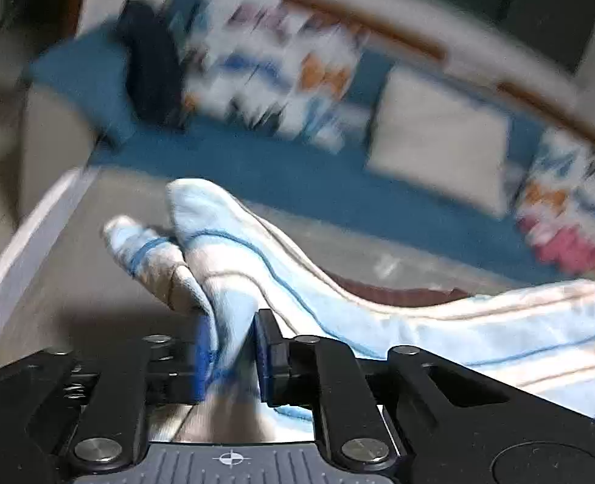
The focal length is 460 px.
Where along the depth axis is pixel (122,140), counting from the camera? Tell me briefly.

Its depth is about 1.019 m.

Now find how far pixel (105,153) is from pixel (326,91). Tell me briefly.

It's about 0.829 m.

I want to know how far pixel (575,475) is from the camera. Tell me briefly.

Close to 0.056 m.

